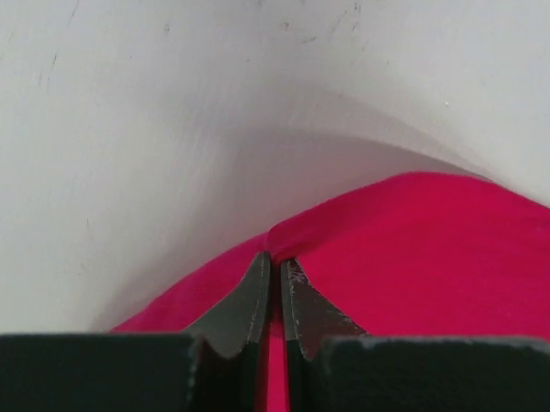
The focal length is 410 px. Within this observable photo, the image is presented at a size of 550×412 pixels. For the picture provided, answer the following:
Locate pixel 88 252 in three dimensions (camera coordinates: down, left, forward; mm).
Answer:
(27, 109, 237)

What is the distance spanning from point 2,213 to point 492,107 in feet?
0.898

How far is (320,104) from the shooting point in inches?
8.11

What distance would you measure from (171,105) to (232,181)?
0.051 meters

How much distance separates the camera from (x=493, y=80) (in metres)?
0.195

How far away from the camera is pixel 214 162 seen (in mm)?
218

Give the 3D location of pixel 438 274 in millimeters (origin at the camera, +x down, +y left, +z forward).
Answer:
(37, -87, 214)

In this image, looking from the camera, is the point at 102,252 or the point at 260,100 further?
the point at 102,252

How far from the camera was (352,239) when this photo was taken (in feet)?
0.700

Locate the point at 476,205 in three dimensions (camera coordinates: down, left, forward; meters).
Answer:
(0.000, -0.103, 0.205)

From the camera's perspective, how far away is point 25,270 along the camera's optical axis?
0.799 feet

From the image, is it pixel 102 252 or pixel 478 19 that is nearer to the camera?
pixel 478 19

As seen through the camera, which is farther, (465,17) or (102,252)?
(102,252)

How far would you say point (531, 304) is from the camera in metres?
0.213

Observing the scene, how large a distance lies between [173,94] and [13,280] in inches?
5.94

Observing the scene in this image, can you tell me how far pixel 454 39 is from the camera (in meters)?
0.193

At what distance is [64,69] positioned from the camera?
0.706ft

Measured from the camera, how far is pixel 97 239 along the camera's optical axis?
0.234 meters

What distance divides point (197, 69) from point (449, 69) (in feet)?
0.409

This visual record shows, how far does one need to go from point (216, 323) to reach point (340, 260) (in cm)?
14.2

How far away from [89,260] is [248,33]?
155 millimetres
